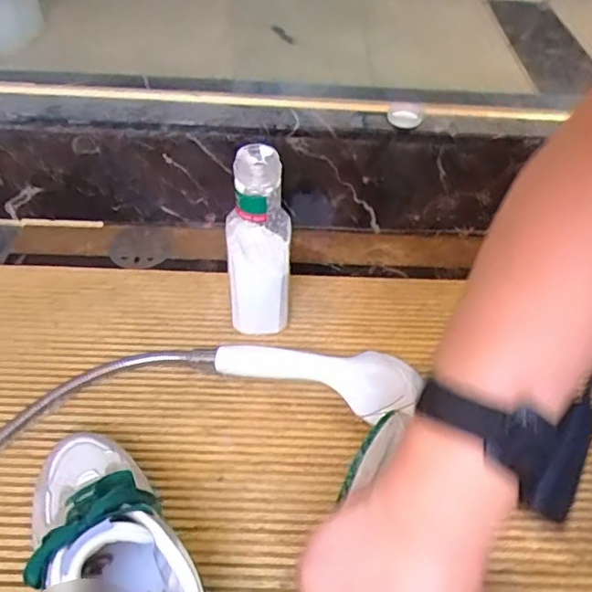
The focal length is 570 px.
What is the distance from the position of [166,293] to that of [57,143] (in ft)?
0.68

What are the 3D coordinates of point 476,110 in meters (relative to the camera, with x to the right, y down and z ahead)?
(0.211, -0.218, 0.665)

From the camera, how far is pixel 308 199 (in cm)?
72.1

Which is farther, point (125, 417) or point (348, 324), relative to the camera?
point (348, 324)

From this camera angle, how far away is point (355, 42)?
151.1 cm

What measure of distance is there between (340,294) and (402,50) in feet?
3.99

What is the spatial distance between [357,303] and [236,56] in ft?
2.85

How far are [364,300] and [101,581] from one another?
38.1 centimetres

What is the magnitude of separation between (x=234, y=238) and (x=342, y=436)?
0.21 meters

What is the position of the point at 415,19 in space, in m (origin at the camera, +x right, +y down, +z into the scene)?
(0.331, -0.768, 1.579)

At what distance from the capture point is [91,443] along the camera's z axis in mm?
456

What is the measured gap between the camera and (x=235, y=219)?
526 millimetres

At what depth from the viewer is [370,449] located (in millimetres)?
406

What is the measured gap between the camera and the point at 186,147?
2.140 feet

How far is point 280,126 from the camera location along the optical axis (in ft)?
2.12

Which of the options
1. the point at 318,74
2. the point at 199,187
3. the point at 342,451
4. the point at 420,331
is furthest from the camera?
the point at 318,74

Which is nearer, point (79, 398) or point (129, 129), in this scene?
point (79, 398)

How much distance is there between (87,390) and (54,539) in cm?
20.2

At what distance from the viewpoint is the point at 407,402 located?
528 mm

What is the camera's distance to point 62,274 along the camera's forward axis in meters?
0.64

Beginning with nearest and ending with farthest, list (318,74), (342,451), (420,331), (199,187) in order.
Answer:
(342,451) → (420,331) → (199,187) → (318,74)

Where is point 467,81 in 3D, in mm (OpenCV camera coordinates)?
(528, -661, 1752)

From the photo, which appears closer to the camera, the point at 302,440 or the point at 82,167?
the point at 302,440
